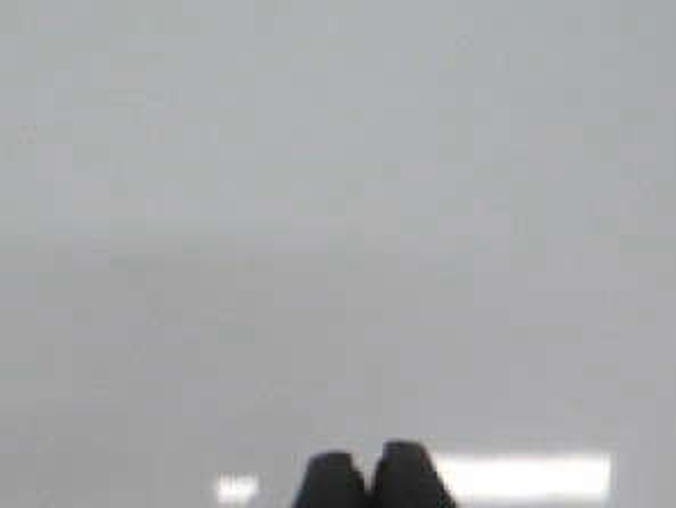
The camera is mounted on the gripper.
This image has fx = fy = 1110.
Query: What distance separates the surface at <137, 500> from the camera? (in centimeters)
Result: 19.3 centimeters, roughly.
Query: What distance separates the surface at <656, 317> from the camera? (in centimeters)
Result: 19.6 centimeters, roughly.
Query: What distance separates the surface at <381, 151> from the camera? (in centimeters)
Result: 19.8 centimeters, roughly.
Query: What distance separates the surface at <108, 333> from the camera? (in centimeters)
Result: 19.5 centimeters, roughly.
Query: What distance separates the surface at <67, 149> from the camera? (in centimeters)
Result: 19.8 centimeters, roughly.
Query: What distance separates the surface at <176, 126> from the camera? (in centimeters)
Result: 19.8 centimeters, roughly.
